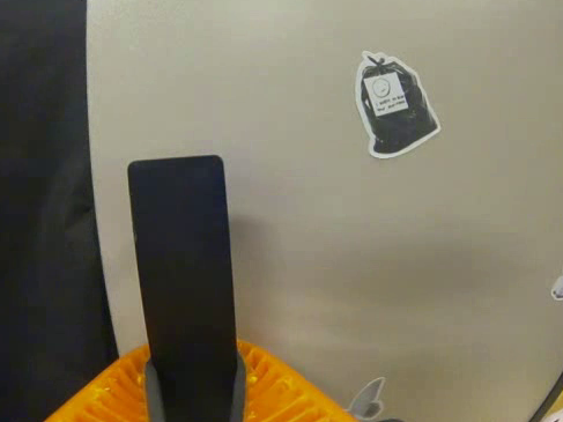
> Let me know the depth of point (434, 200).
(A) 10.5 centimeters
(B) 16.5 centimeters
B
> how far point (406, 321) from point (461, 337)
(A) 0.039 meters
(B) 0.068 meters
A
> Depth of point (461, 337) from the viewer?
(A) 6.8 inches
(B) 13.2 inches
A
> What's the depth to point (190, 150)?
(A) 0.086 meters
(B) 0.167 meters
B
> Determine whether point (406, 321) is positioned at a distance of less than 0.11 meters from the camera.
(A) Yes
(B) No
B
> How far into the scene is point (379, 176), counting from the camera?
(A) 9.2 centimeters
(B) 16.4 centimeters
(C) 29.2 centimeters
B
